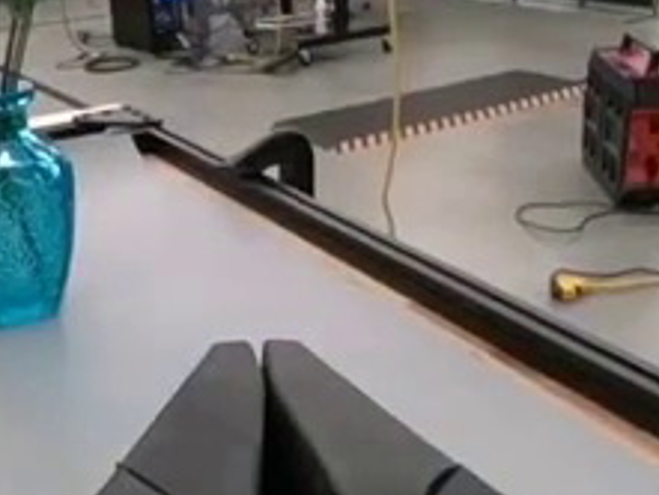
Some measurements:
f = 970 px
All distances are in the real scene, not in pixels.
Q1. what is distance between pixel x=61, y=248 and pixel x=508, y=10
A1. 22.0 feet.

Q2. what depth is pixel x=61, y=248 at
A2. 1.7 feet.

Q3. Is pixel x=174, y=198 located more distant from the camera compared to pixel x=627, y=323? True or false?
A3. False.

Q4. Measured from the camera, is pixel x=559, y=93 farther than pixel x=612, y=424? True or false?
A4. True.

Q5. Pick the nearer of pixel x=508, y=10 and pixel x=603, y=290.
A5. Pixel x=603, y=290.

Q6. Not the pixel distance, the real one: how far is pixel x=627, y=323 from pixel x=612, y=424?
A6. 8.1 feet.

